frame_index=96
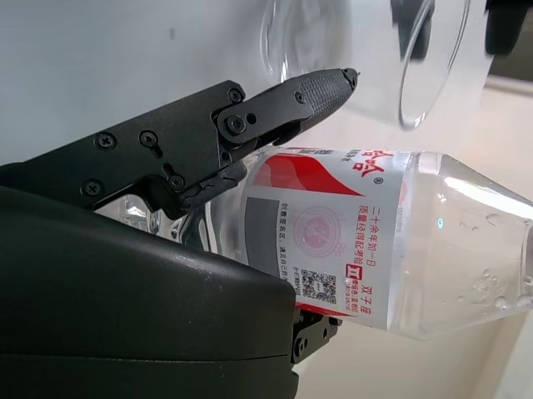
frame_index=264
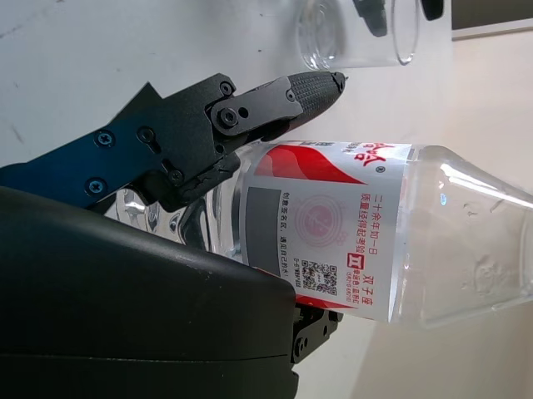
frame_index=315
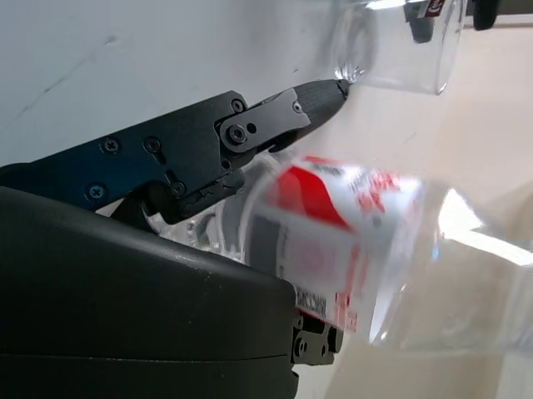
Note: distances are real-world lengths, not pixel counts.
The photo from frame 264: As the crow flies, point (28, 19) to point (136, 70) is five centimetres.
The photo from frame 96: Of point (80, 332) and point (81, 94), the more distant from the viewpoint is point (81, 94).
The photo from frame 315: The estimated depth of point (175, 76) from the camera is fourteen centimetres.
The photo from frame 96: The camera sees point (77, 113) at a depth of twelve centimetres.
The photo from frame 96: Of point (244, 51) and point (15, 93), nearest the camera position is point (15, 93).
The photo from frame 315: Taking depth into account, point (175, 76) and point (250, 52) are six centimetres apart.
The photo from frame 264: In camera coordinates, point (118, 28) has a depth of sixteen centimetres.
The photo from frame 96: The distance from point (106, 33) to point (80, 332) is eleven centimetres.
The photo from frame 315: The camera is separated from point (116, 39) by twelve centimetres.
